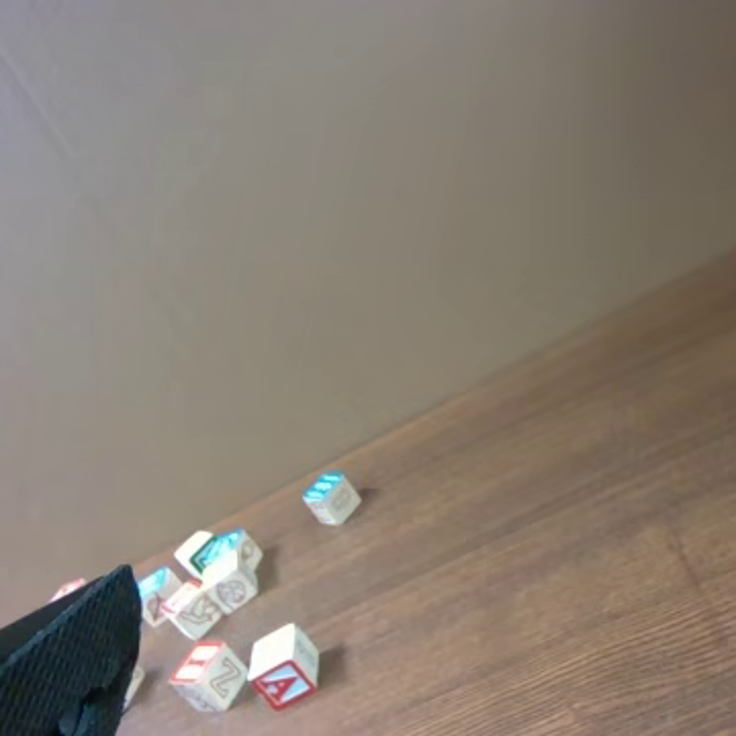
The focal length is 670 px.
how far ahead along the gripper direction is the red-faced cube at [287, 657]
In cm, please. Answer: 20.2 cm
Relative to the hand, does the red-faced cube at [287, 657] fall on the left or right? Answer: left
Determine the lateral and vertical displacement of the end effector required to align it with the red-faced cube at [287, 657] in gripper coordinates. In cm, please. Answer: left by 10.0 cm / down by 23.7 cm
